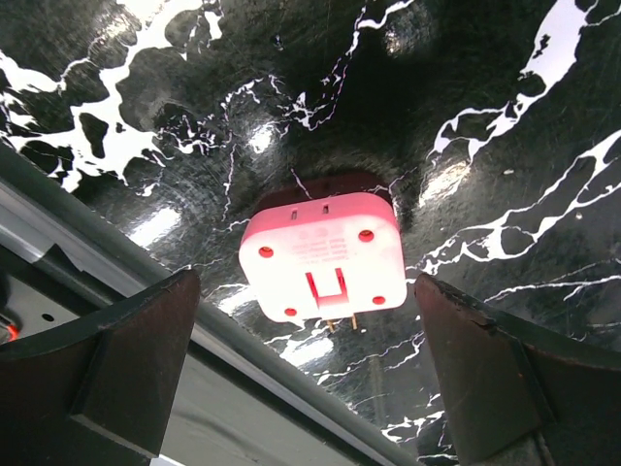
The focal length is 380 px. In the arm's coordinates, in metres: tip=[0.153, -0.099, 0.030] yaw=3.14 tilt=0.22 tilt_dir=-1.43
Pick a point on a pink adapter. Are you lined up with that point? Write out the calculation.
Pink adapter: at (320, 257)
Where the gripper would land: (307, 275)
Gap right in the picture ≈ 0.005 m
Gap up in the picture ≈ 0.010 m
Picture right, in the arm's axes = (cos(yaw), sin(yaw)) = (cos(3.14), sin(3.14)) = (-1.000, 0.002)
Picture up, in the arm's axes = (-sin(yaw), cos(yaw)) = (-0.002, -1.000)
Move = gap right × picture right + gap up × picture up = 0.005 × (-1.000, 0.002) + 0.010 × (-0.002, -1.000) = (-0.005, -0.010) m
Target = tip + move = (0.153, -0.099) + (-0.005, -0.010) = (0.148, -0.109) m
Length of the move = √((-0.005)² + (-0.010)²) = 0.011 m
Lined up (within 0.02 m)? 0.011 < 0.02, so yes
